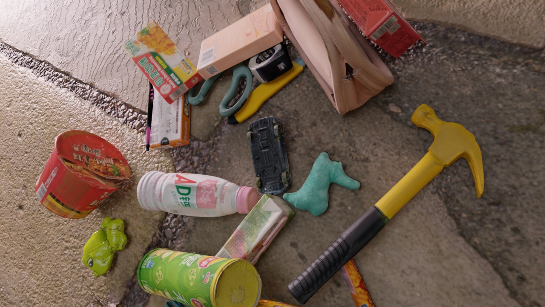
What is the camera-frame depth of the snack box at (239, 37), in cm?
65.3
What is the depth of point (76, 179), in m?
0.647
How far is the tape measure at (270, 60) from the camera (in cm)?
62.4
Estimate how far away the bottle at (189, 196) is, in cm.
61.9
